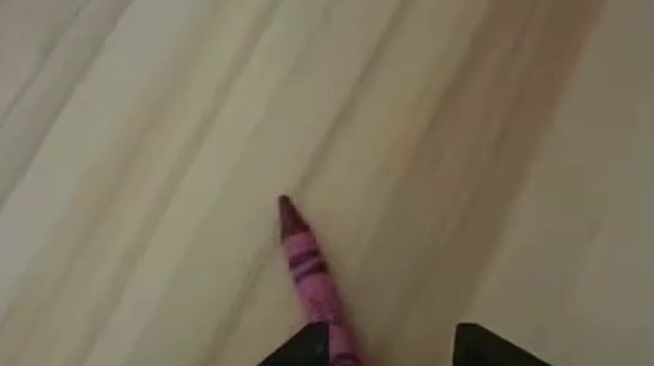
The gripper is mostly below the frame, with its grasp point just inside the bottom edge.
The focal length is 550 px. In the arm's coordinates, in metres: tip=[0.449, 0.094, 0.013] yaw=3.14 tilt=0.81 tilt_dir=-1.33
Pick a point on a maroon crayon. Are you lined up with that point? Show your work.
Maroon crayon: pixel (310, 277)
Going straight down, the gripper lands at: (406, 364)
Gap right in the image ≈ -0.020 m
Gap up in the image ≈ 0.021 m
Image right, in the arm's axes = (cos(yaw), sin(yaw)) = (cos(3.14), sin(3.14)) = (-1.000, 0.002)
Image up, in the arm's axes = (-sin(yaw), cos(yaw)) = (-0.002, -1.000)
Move = gap right · image right + gap up · image up = -0.020 · (-1.000, 0.002) + 0.021 · (-0.002, -1.000) = (0.020, -0.021) m
Goal = tip + move = (0.449, 0.094) + (0.020, -0.021) = (0.469, 0.073) m
Length of the move = √(0.020² + (-0.021)²) = 0.029 m
Lined up (within 0.02 m)? 0.029 ≥ 0.02, so no
